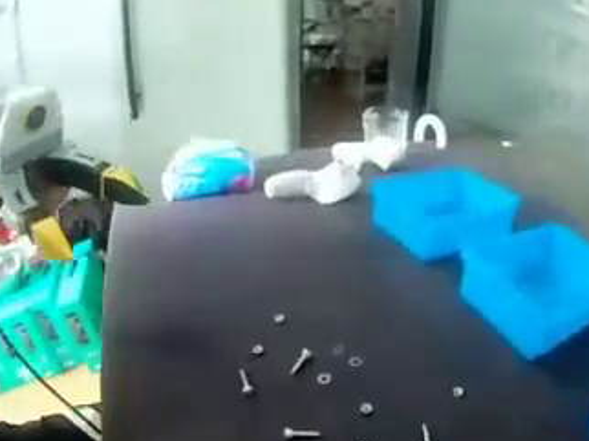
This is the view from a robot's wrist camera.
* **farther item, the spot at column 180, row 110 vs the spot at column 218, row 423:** the spot at column 180, row 110
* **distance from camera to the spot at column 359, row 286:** 38.1 cm
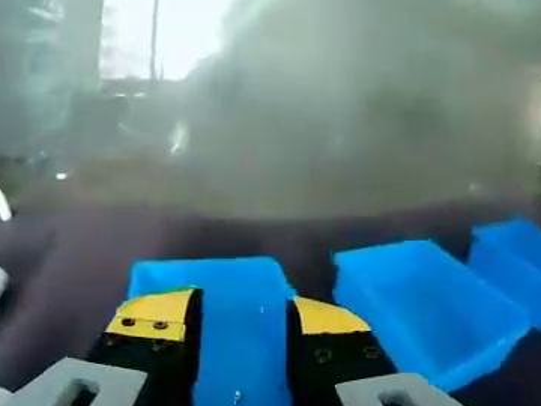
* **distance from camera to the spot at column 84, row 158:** 39.7 cm
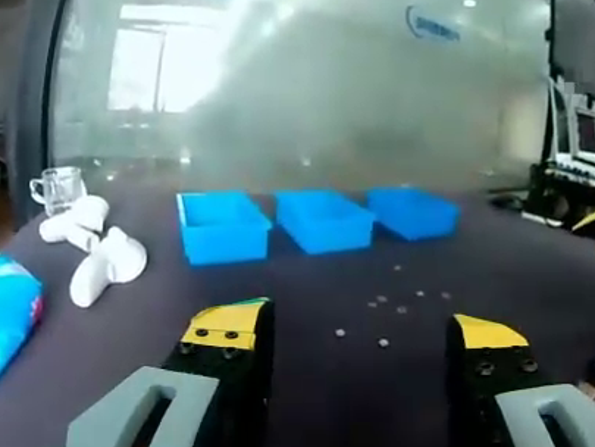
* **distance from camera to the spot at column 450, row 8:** 73.9 cm
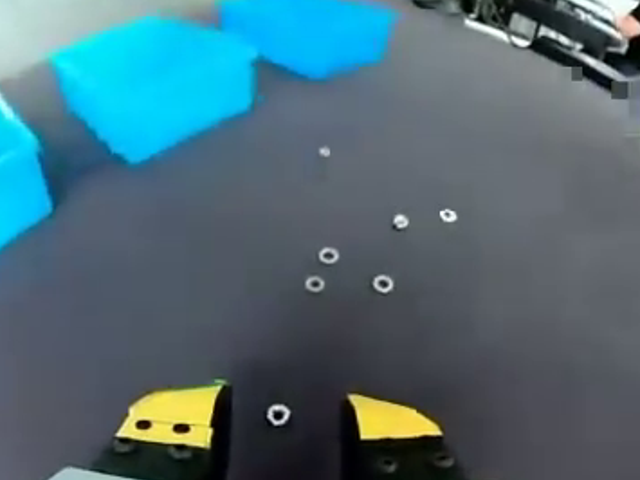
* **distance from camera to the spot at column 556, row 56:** 51.9 cm
